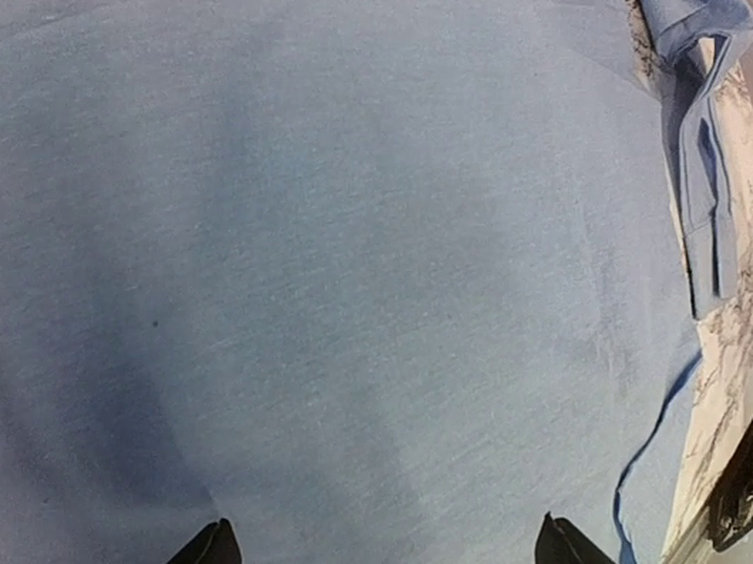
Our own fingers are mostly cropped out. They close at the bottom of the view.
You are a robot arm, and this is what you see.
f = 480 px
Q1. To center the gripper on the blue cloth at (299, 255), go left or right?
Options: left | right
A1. left

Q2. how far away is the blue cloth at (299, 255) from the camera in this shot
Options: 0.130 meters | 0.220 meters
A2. 0.130 meters

